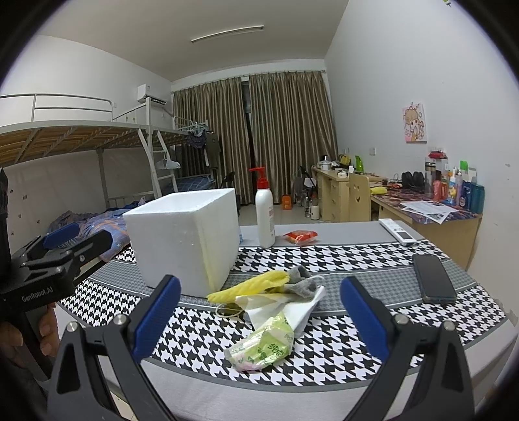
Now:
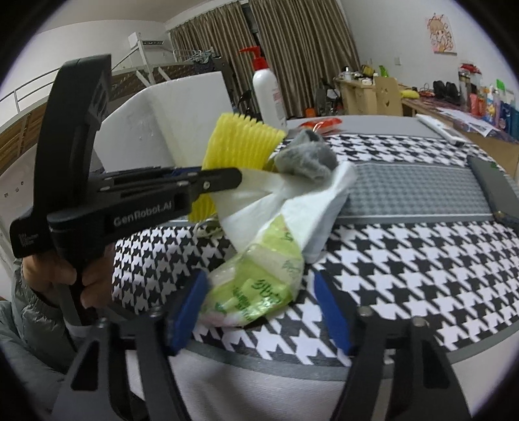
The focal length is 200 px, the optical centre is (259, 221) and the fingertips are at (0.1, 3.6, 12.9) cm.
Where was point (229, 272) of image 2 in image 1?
[253, 340]
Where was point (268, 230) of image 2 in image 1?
[275, 318]
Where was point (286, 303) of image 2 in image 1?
[285, 356]
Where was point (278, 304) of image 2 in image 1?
[282, 356]
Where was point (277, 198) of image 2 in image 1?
[278, 302]
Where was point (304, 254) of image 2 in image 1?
[294, 332]
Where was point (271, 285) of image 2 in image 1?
[278, 346]
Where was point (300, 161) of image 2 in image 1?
[300, 291]
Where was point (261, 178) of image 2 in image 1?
[271, 294]
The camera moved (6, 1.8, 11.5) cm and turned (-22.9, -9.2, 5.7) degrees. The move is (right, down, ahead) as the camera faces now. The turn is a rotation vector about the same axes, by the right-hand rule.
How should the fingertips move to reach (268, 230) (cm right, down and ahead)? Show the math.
Same point in image 1: (275, 318)
Lens distortion: too large to triangulate
Depth ≈ 12.3 cm
Right of the camera = (x - centre x) × depth / focal length = (268 - 259) × 12.3 / 200 = 0.6 cm
Down from the camera = (y - centre y) × depth / focal length = (230 - 221) × 12.3 / 200 = 0.6 cm
From the fingertips = (right, down, depth) - fingertips = (0.6, 0.6, 12.3) - (0.1, 3.6, 12.9) = (0.5, -3.0, -0.6) cm
Between the fingers? no
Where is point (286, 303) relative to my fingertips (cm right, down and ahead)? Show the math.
Same point in image 1: (285, 356)
Lens distortion: too large to triangulate
Depth ≈ 11.5 cm
Right of the camera ≈ 1.7 cm
Down from the camera ≈ 5.1 cm
From the fingertips = (right, down, depth) - fingertips = (1.7, 5.1, 11.5) - (0.1, 3.6, 12.9) = (1.6, 1.5, -1.4) cm
Between the fingers? maybe
